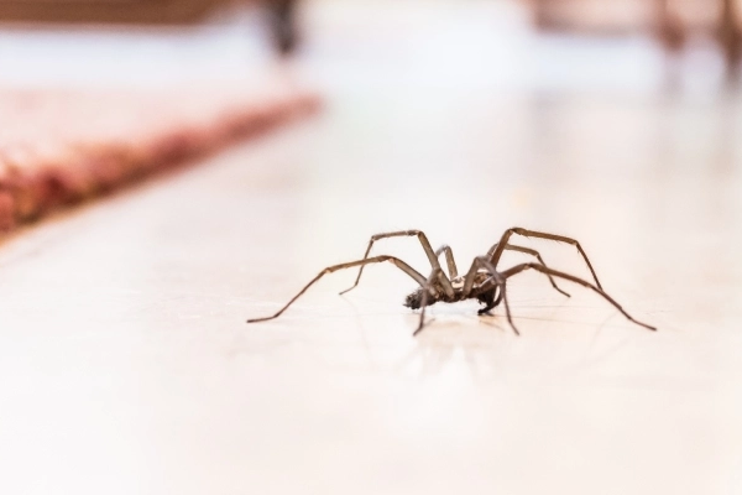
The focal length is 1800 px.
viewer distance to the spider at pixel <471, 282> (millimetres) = 281
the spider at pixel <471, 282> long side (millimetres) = 63
